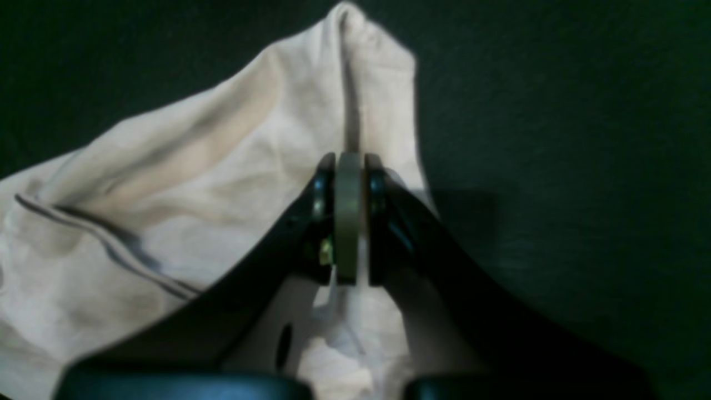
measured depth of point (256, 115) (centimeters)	13.2
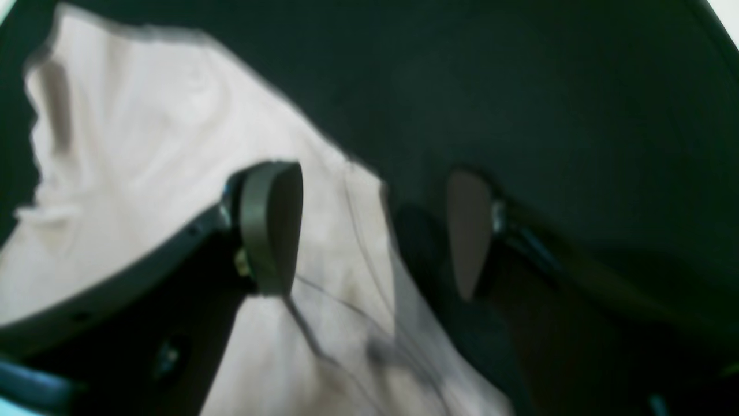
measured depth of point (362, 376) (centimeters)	19.3
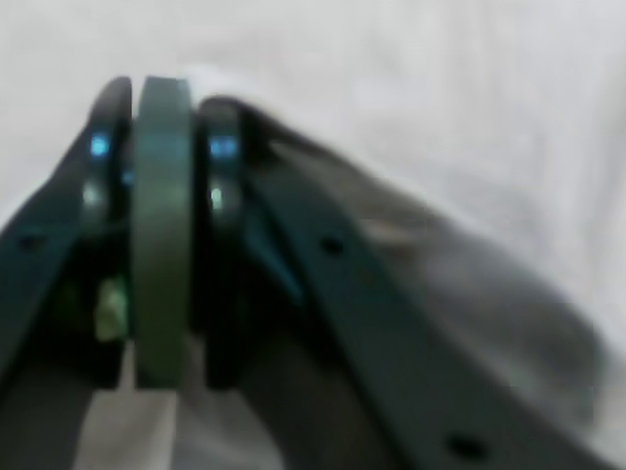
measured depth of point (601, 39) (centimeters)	16.5
